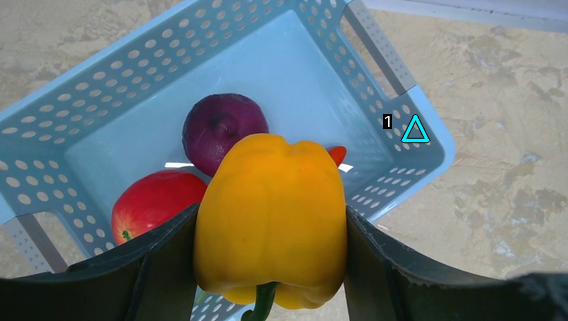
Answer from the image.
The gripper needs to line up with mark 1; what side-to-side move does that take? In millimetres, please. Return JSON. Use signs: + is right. {"right_mm": 110}
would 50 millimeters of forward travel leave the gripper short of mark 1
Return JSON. {"value": true}
